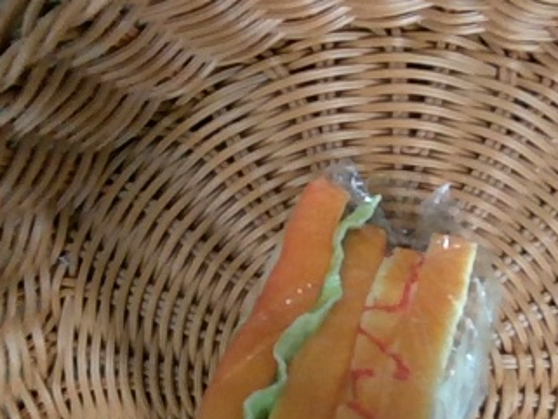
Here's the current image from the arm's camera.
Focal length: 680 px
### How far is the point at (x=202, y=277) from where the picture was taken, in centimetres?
The camera is 21.2 centimetres from the point at (x=202, y=277).

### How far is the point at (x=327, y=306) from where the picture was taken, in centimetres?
The camera is 15.8 centimetres from the point at (x=327, y=306).

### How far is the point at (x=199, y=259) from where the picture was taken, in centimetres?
The camera is 21.0 centimetres from the point at (x=199, y=259).

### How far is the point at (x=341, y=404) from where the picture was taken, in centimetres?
The camera is 13.6 centimetres from the point at (x=341, y=404).

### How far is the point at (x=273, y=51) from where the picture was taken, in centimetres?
The camera is 20.3 centimetres from the point at (x=273, y=51).

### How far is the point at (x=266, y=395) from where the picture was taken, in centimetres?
The camera is 13.6 centimetres from the point at (x=266, y=395).

